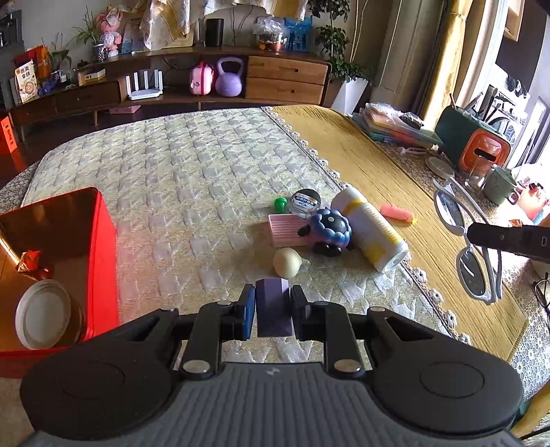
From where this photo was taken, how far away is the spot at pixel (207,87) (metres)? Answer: From the viewpoint of this photo, the spot at pixel (207,87) is 1.42 meters away.
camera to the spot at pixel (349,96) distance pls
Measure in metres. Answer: In camera coordinates, the spot at pixel (349,96) has a depth of 1.51 meters.
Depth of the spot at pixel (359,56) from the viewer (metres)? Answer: The z-distance from the camera to the spot at pixel (359,56) is 1.42 meters.
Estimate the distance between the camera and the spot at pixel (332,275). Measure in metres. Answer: Along the camera's viewing axis, the spot at pixel (332,275) is 0.27 meters out.
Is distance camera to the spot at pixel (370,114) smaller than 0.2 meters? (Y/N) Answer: N
